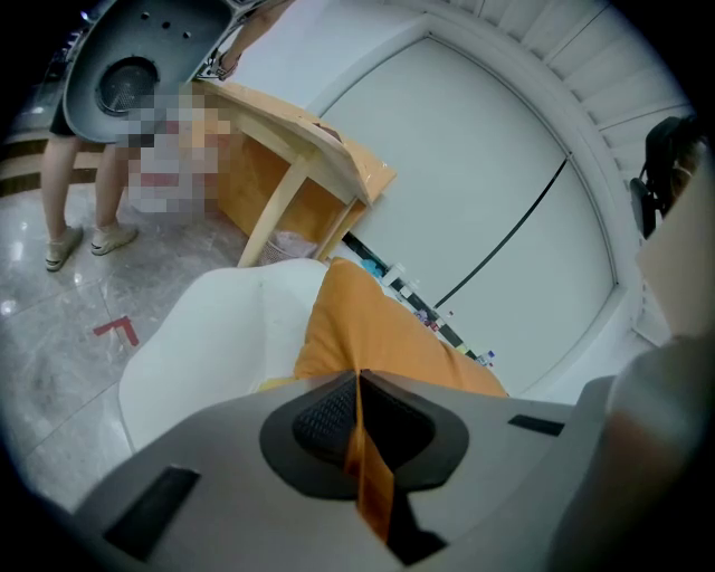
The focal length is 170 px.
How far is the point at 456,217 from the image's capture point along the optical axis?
107.7cm

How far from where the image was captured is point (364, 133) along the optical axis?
99.8 centimetres

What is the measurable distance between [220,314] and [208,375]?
121mm

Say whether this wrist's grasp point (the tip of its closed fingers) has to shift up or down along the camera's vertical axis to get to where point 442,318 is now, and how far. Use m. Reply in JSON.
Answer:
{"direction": "down", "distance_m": 0.166}

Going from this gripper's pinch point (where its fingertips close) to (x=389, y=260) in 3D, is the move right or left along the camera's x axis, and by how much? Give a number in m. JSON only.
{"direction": "right", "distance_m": 0.249}

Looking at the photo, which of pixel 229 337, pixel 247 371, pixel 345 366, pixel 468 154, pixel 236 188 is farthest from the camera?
pixel 236 188

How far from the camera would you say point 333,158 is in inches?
13.59

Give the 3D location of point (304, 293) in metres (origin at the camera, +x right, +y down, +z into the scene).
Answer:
(-0.141, 0.010, 0.454)

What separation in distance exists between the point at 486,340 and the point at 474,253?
81.8 cm

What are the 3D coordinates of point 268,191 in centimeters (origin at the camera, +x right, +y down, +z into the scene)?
(-61.9, -70.0, 103.0)

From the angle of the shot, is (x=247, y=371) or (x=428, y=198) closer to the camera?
(x=247, y=371)

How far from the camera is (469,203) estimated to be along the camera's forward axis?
1028 millimetres

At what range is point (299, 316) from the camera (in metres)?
0.444

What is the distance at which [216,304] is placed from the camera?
0.915ft

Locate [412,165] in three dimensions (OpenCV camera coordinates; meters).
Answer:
(0.411, -0.892, 1.024)

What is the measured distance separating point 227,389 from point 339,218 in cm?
93.1

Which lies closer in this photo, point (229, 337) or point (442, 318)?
point (229, 337)

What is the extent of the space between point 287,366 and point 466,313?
139.7 centimetres

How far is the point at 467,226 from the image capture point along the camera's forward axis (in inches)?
42.47

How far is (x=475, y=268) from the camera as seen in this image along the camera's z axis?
115.4 cm

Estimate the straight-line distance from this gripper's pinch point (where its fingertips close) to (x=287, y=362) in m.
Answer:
0.402

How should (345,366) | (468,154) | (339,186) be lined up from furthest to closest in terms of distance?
1. (468,154)
2. (339,186)
3. (345,366)

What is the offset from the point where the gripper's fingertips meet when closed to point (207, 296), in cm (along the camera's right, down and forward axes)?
(-29.9, -4.0, 16.0)

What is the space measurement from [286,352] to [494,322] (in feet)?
5.339

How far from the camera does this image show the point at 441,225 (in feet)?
3.656

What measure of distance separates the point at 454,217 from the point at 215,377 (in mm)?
1468

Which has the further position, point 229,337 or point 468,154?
point 468,154
